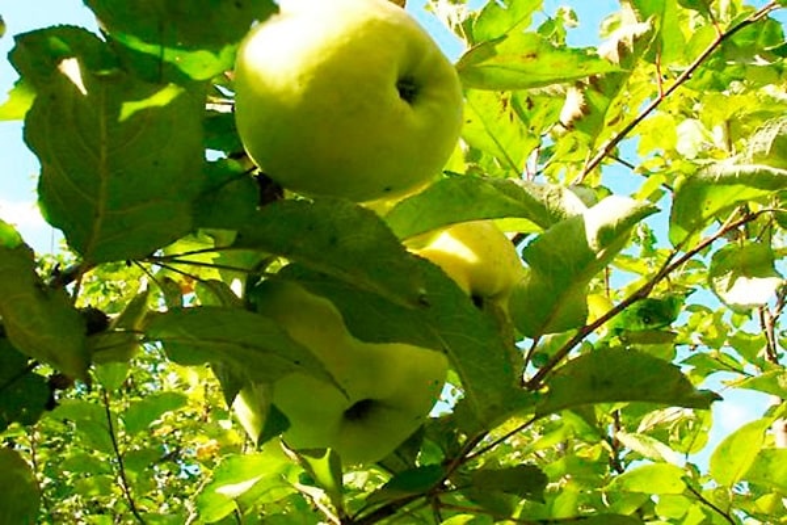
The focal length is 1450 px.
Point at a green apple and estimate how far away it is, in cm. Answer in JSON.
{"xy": [358, 376], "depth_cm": 47.3}
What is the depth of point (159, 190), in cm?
39.4
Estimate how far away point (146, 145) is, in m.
0.39
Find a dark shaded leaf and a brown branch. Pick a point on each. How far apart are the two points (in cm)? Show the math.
Dark shaded leaf: at (480, 204), depth ≈ 48.2 cm
Brown branch: at (634, 295), depth ≈ 56.4 cm
Gap in the image plane ≈ 7.2 cm
Depth gap = 56.4 - 48.2 = 8.2 cm
Total distance = √(gap in the image plane² + depth gap²) = √(7.2² + 8.2²) = 10.9 cm
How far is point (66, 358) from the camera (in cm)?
37.4
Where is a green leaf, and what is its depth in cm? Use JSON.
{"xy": [433, 332], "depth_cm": 41.6}
